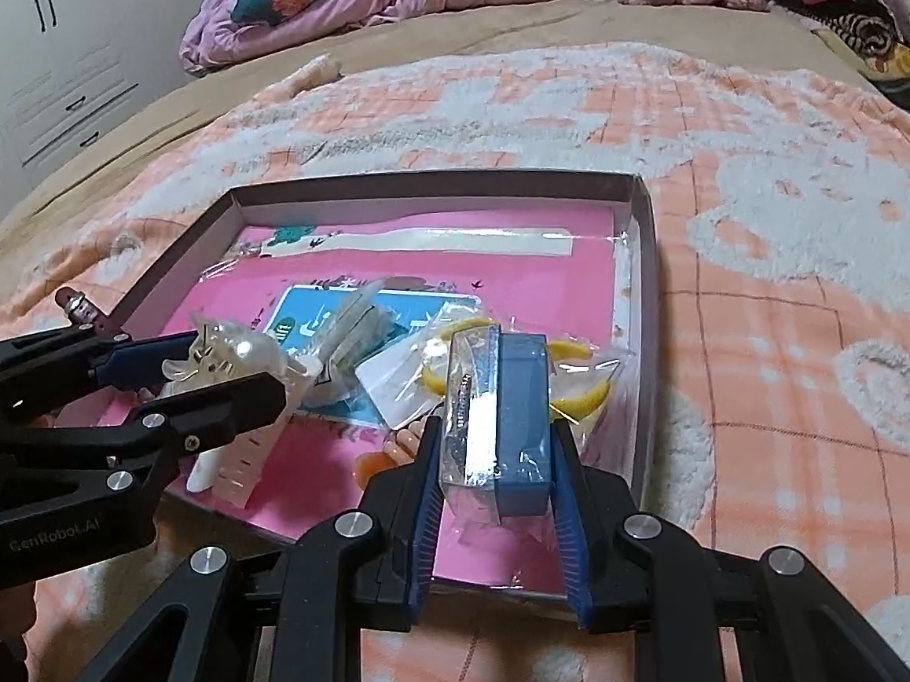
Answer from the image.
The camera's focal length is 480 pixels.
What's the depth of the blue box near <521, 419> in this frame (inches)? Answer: It's about 4.3 inches away.
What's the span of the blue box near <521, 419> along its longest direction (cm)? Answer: Approximately 4.5 centimeters.
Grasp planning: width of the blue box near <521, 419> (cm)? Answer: I'd estimate 1.2 centimeters.
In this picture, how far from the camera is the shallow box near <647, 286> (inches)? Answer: 8.1 inches or so.
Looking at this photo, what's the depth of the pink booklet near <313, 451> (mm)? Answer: Approximately 192 millimeters.
